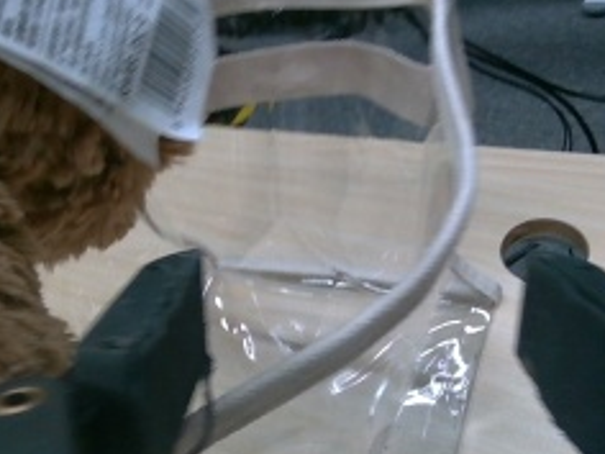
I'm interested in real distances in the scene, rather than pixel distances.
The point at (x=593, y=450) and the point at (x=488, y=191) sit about 31.9 cm from each other.
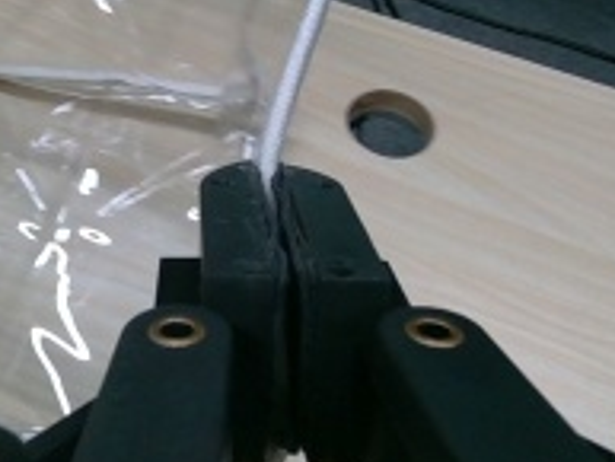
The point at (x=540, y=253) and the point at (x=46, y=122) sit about 26.7 cm from each other.
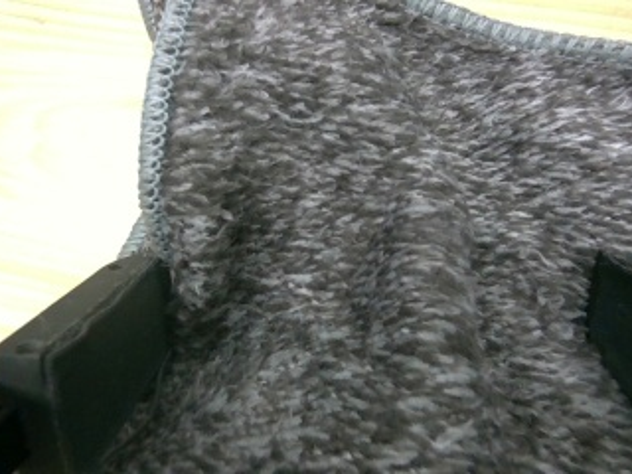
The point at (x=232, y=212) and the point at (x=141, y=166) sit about 1.9 cm from each other.
